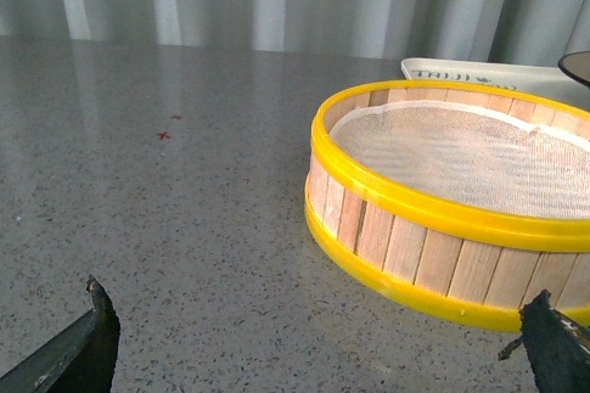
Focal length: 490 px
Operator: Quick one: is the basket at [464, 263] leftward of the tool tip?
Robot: no
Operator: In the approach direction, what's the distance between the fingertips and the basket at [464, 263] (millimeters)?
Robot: 114
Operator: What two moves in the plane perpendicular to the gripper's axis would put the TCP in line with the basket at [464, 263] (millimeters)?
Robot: right by 84 / down by 67
